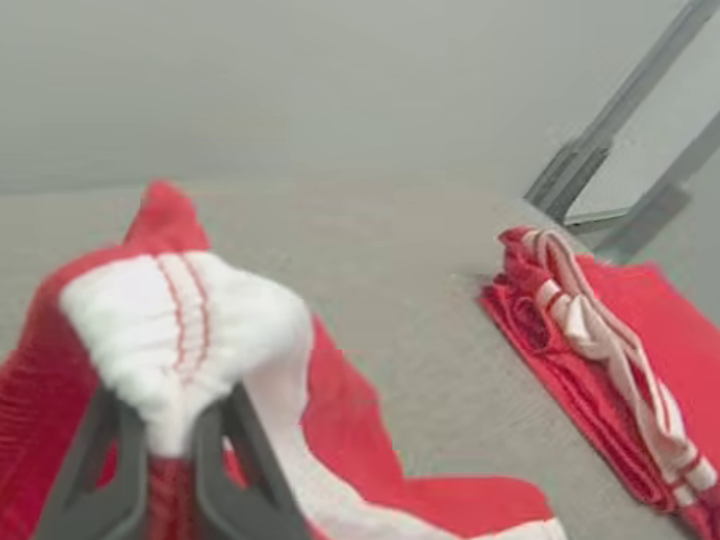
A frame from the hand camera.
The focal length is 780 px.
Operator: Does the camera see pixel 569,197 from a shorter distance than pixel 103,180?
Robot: nope
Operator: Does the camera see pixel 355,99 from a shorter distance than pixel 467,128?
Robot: yep
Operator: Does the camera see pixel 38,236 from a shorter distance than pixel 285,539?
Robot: nope
